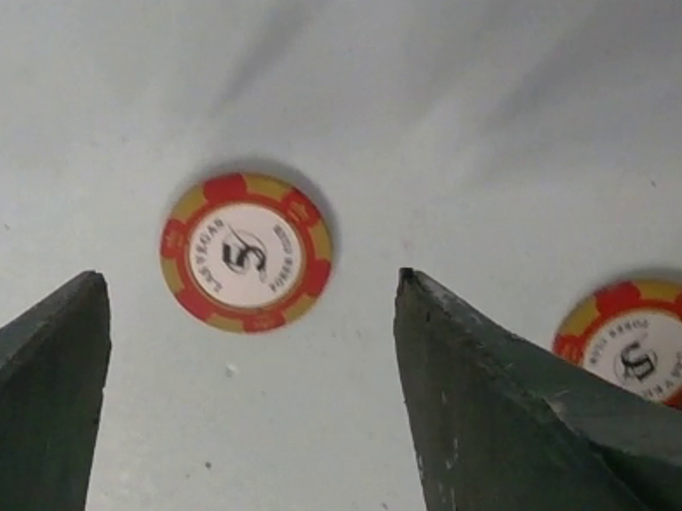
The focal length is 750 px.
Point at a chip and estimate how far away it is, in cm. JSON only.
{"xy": [244, 240], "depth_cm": 17.5}
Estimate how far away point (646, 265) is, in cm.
17.2
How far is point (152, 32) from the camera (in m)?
0.16
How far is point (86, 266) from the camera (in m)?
0.18
